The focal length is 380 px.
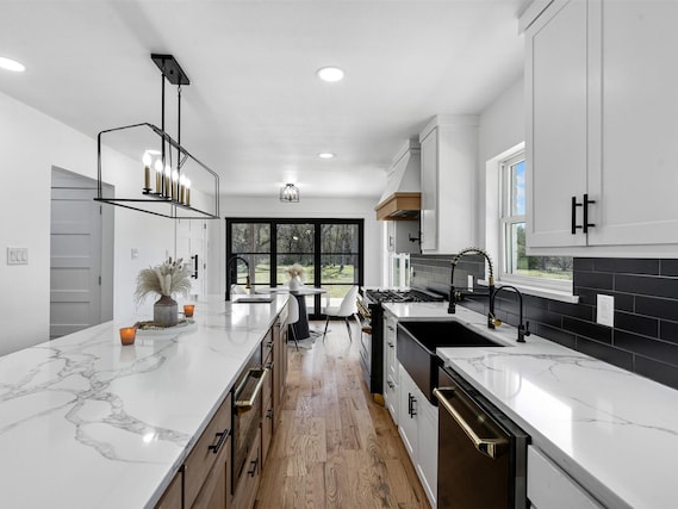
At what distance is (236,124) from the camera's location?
320 centimetres

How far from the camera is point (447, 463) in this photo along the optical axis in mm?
1529

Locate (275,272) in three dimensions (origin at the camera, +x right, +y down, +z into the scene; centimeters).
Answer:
(-124, 35, 749)

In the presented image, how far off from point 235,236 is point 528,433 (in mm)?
7028

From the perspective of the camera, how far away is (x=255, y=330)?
212cm

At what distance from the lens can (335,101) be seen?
8.85 ft

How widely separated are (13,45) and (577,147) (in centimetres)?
274

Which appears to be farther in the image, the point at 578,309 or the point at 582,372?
the point at 578,309

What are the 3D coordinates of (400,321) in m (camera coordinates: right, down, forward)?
(0.42, 0.45, 2.57)

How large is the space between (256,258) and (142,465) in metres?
6.87

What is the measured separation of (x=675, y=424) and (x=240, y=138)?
355cm

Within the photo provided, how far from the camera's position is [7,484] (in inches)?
27.0

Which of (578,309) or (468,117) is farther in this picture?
(468,117)

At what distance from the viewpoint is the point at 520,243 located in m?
2.62

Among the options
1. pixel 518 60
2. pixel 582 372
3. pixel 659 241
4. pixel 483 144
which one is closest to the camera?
pixel 659 241

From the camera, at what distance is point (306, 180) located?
5.70 metres

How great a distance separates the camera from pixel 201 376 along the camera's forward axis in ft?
4.28

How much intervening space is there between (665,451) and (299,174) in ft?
15.9

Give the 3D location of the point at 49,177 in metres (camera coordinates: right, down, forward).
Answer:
(-2.39, -0.64, 3.14)

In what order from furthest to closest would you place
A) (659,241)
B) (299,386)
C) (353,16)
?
(299,386) > (353,16) > (659,241)

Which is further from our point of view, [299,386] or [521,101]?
[299,386]

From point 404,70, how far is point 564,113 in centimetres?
110

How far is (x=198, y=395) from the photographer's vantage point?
113 centimetres
